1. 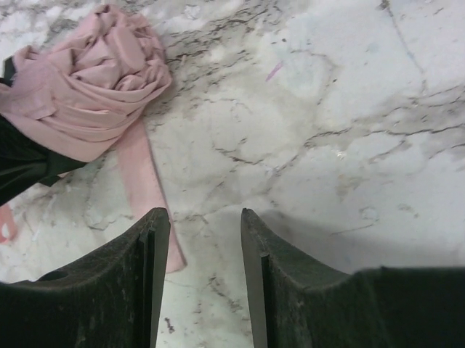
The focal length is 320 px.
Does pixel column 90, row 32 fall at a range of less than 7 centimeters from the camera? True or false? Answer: False.
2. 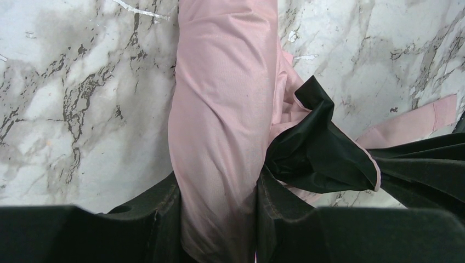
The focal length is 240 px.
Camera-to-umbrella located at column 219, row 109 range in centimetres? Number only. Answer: 9.5
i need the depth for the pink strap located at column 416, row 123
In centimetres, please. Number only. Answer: 22.2
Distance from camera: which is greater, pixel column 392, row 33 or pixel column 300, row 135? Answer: pixel column 392, row 33
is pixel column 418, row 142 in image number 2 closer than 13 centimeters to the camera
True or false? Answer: False.
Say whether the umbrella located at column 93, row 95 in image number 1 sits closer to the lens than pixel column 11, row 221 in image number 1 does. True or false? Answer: True.
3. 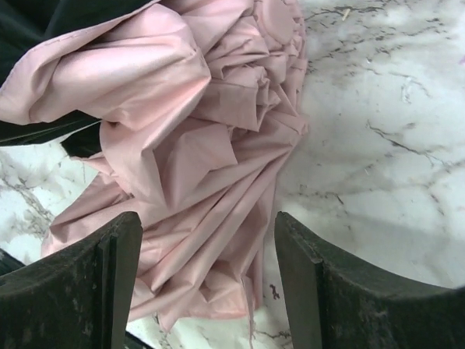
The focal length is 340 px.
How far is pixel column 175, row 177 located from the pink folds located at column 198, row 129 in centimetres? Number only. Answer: 2.3
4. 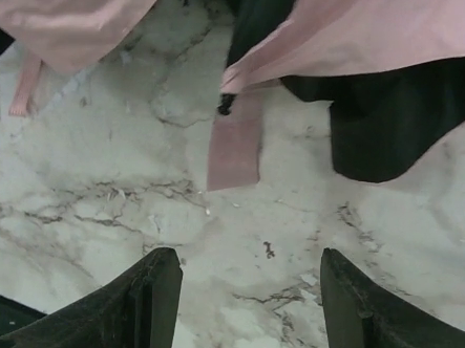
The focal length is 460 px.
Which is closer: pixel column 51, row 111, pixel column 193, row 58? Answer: pixel column 193, row 58
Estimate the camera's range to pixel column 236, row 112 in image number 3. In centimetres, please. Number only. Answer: 14.0
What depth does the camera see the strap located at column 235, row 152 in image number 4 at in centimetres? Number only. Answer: 24.3
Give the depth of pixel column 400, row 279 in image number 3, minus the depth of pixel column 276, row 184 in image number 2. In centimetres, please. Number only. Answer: -2.4
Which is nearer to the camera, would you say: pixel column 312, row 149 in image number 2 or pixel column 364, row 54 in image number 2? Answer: pixel column 312, row 149 in image number 2
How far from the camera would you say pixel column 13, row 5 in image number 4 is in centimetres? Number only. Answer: 13.3
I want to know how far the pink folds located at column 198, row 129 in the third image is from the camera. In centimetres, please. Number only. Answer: 14.3
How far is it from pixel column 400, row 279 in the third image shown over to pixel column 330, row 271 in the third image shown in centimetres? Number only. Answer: 1.5
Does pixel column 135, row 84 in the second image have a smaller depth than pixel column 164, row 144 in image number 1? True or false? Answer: True.
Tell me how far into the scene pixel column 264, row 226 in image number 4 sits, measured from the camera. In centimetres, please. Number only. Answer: 24.2
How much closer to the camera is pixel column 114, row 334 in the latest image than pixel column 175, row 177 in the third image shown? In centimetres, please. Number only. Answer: 5.7
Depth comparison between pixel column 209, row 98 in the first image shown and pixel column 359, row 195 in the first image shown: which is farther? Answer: pixel column 209, row 98 in the first image shown
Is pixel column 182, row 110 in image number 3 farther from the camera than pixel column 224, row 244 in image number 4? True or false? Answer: False.
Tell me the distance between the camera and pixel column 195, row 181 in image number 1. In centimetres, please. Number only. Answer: 17.5
